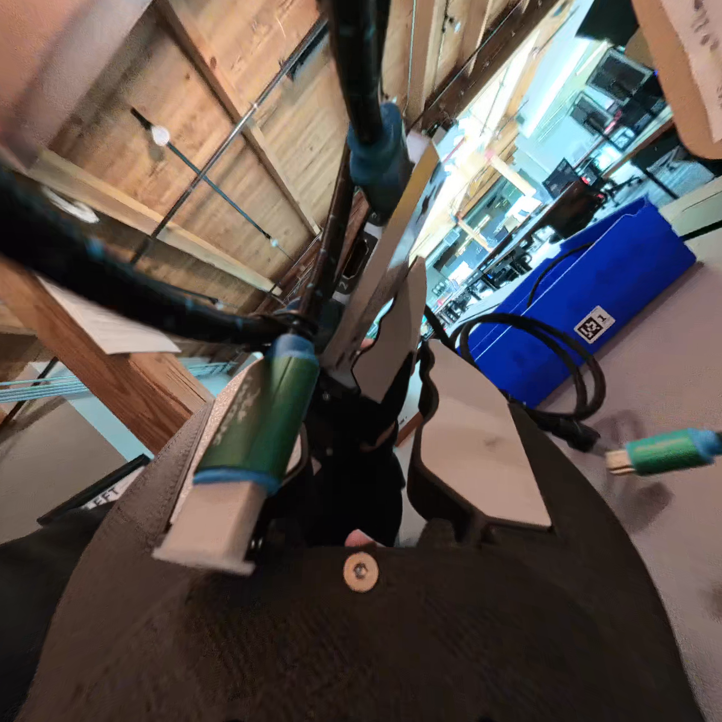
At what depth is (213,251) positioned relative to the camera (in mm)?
3521

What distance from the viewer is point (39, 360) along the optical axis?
3127 millimetres

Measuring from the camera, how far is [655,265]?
1.205ft

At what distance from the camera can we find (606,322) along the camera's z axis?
1.255 feet

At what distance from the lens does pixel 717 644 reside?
0.435ft

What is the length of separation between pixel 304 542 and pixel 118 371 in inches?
41.73

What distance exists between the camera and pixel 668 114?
146.4cm

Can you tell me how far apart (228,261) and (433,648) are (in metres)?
4.357

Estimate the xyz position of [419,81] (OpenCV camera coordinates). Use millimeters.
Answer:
(831, -3943, 4278)

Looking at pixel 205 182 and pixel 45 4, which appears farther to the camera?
pixel 205 182

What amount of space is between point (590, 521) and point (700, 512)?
0.194 metres

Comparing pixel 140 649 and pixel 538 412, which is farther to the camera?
pixel 538 412

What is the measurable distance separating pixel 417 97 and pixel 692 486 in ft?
19.506

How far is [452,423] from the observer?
3.31 inches

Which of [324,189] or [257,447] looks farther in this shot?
[324,189]

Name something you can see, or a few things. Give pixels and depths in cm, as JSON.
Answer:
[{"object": "blue-collared plug", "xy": [376, 168], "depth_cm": 9.3}, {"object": "empty port", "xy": [355, 261], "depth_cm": 14.0}, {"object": "green plug", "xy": [259, 420], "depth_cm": 6.8}, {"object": "grey table", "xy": [663, 389], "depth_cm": 26.1}, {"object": "blue bin", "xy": [577, 295], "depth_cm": 37.7}, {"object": "switch", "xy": [389, 243], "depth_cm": 11.9}]

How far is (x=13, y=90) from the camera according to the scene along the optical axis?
1.201 m

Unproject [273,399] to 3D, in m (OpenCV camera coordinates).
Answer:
(-0.021, 0.009, 0.071)
